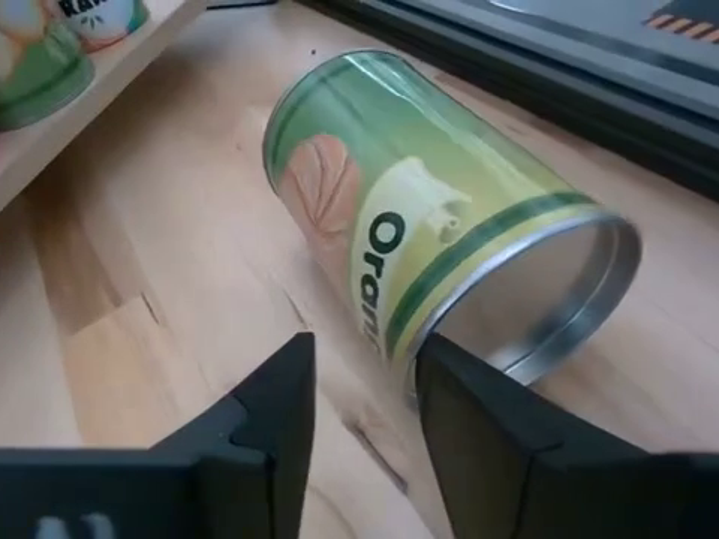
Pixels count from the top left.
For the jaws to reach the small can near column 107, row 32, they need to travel 0.127m left, 0.085m up and 0.193m forward.
